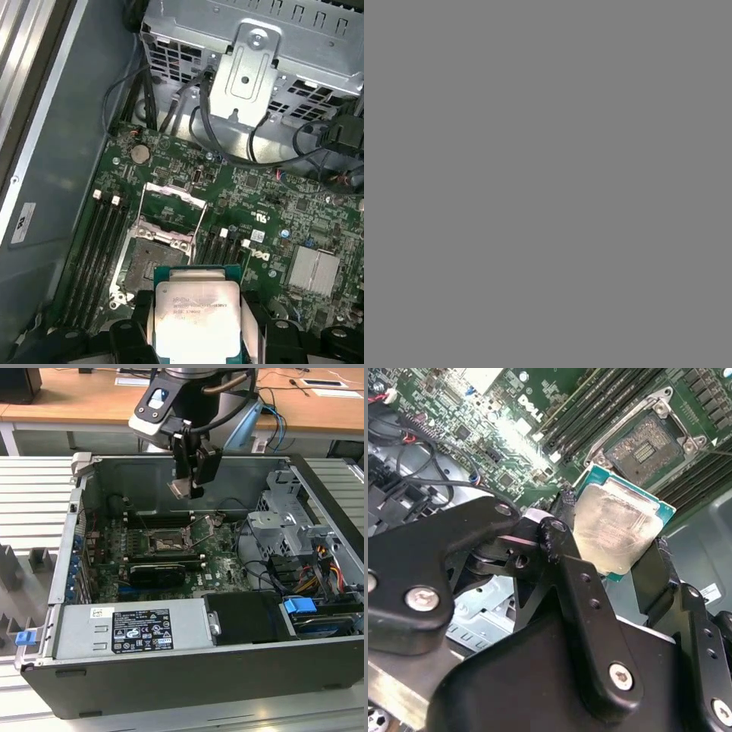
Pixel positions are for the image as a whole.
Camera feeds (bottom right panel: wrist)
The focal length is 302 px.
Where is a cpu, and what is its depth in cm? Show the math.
Position in the image: (617, 527)
Opposite edges: (575, 505), (648, 546)
Apparent size = sqrt((648 - 575)^2 + (546 - 505)^2) = 84 px
Physical size ≈ 4.2 cm
Distance from the camera = focal length * physical size / apparent size = 302 * 4.2 / 84 = 15.1 cm
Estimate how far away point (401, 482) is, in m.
0.258
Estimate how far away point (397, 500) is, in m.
0.244
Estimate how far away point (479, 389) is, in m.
0.254
